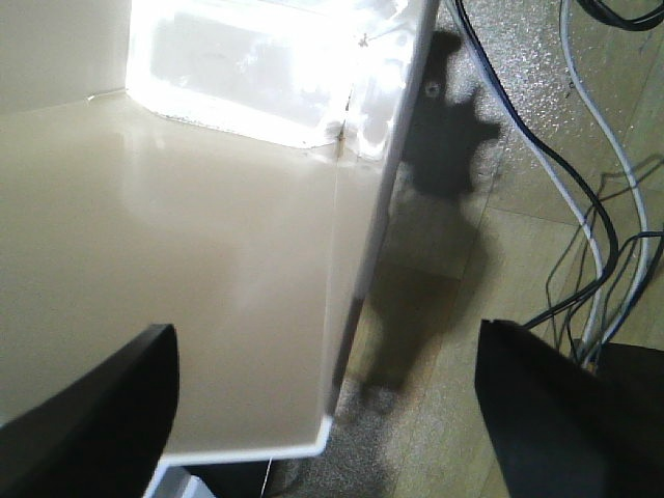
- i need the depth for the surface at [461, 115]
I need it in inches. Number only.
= 25.1
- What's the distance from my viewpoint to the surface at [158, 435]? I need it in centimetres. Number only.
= 9.6
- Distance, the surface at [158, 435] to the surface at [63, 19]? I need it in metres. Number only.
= 0.441
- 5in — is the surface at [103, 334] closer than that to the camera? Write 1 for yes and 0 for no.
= 0
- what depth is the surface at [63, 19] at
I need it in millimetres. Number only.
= 429
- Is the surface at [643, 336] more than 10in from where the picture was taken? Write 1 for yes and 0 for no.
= 1
